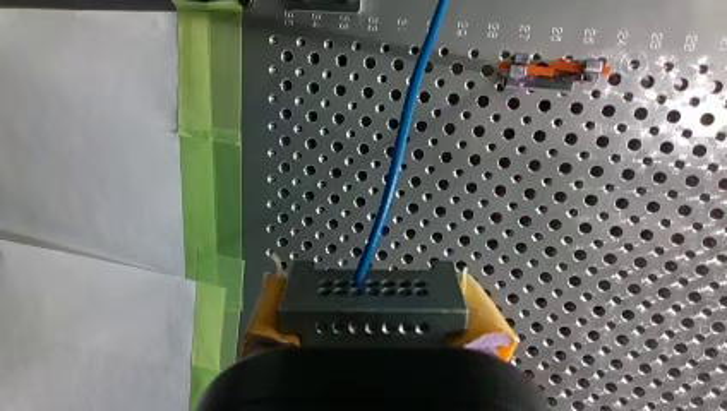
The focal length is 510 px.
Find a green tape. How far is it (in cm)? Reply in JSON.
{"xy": [210, 19], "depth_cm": 37.1}
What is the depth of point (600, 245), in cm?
36.3
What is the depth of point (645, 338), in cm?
37.3
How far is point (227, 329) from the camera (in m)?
0.439
